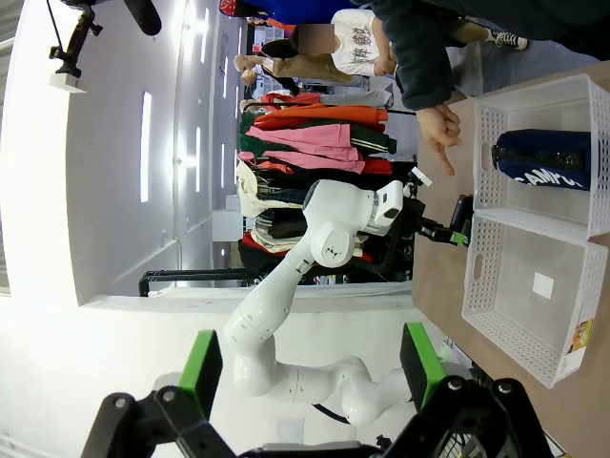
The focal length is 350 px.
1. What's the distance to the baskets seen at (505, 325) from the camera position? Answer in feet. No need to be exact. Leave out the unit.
2
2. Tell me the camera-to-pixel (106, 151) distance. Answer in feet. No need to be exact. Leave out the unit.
7
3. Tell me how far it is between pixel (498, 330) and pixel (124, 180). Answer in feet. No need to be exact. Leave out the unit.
9
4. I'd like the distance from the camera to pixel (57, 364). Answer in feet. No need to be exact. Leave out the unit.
6
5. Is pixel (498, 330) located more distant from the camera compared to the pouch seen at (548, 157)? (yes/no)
yes
